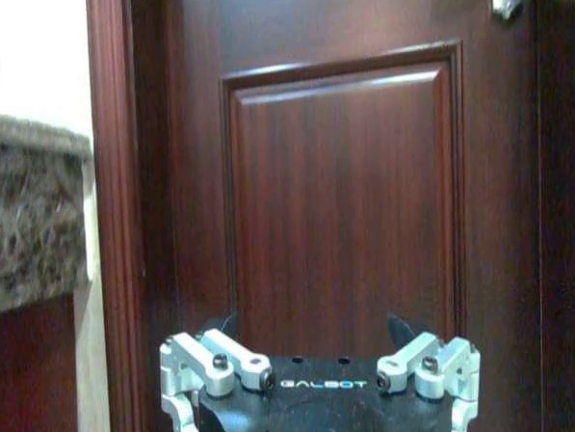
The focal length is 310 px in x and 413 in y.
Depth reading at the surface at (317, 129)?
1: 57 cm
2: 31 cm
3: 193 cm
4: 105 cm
1
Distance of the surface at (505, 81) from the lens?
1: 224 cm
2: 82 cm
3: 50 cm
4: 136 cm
3
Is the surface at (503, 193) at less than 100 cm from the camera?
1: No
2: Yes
2
